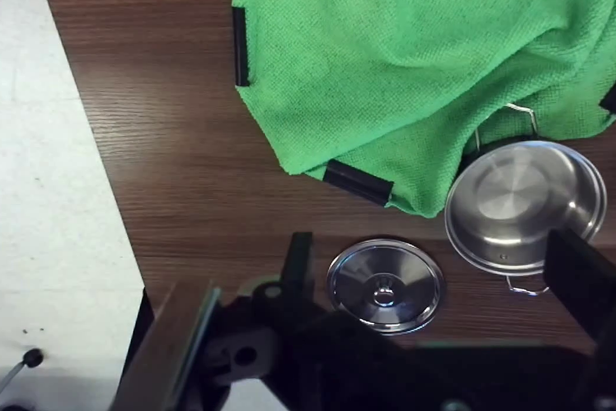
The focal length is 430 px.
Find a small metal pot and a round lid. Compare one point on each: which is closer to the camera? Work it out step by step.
Small metal pot: at (529, 191), depth ≈ 28.0 cm
Round lid: at (386, 282), depth ≈ 33.4 cm
Depths: 28.0 < 33.4
Closer to the camera: small metal pot
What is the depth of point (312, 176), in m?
0.300
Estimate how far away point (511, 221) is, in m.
0.292
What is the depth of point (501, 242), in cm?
30.0
